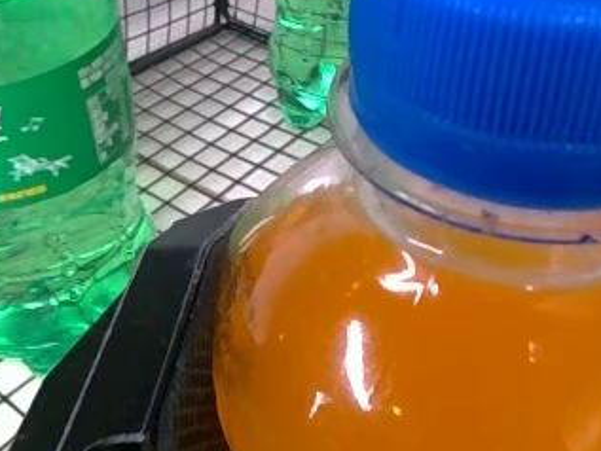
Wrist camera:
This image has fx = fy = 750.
### Estimate the extra distance from the camera to the spot at pixel (84, 177) compared with the spot at pixel (76, 357). Answer in a sentence.
Depth difference is 11.8 cm.

### What's the camera depth reading for the spot at pixel (237, 277)? Answer in a sentence.
It's roughly 7.6 cm from the lens.

### closest to cam between the spot at pixel (52, 321) and the spot at pixel (184, 271)? Answer in a sentence.
That's the spot at pixel (184, 271).

### How far is the spot at pixel (423, 126) from where the picture was taken? Answer in a sentence.
That's 5.6 cm.

### What is the depth value of the spot at pixel (474, 199)? Answer in a sentence.
It's about 5.7 cm away.

### How far does the spot at pixel (52, 321) sit from the spot at pixel (184, 271)? Tell me briefly.
Best guess: 14.6 cm.

